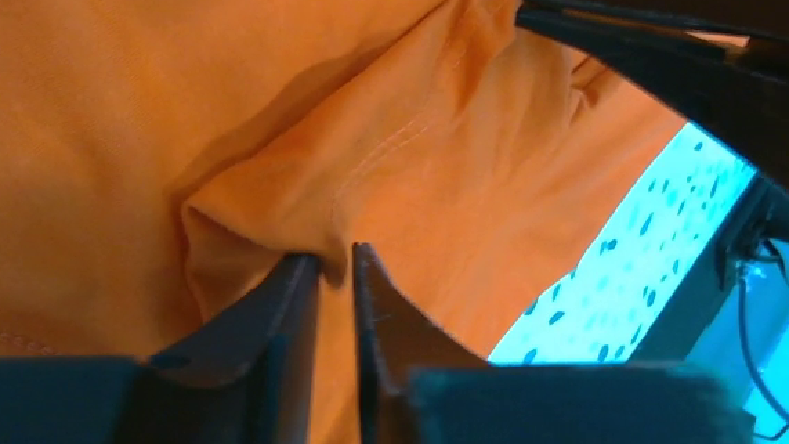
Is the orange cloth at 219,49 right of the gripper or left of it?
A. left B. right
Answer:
A. left
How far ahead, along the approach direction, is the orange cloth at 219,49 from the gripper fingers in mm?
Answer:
27 millimeters
